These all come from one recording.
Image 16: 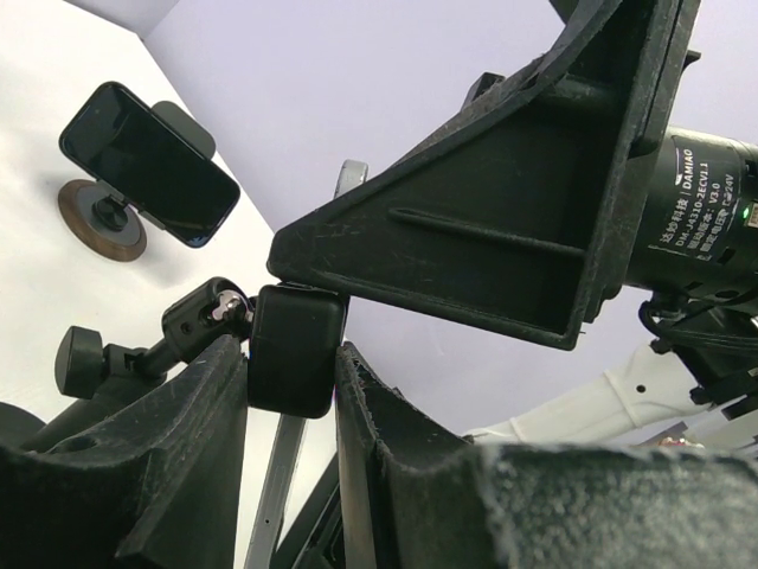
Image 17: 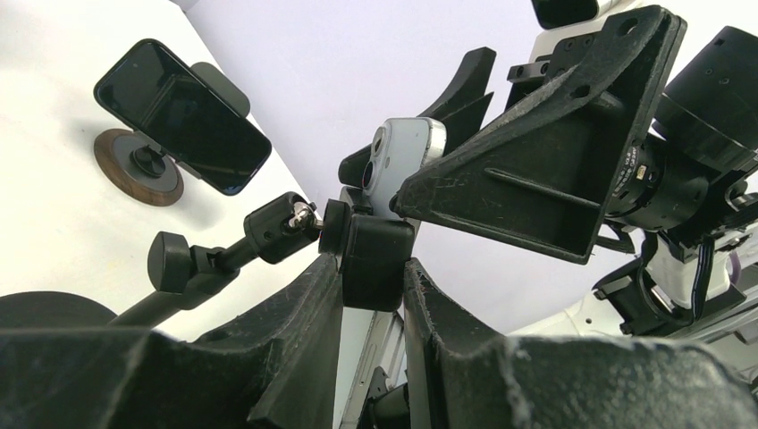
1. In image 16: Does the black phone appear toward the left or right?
Left
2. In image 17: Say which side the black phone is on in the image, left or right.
Left
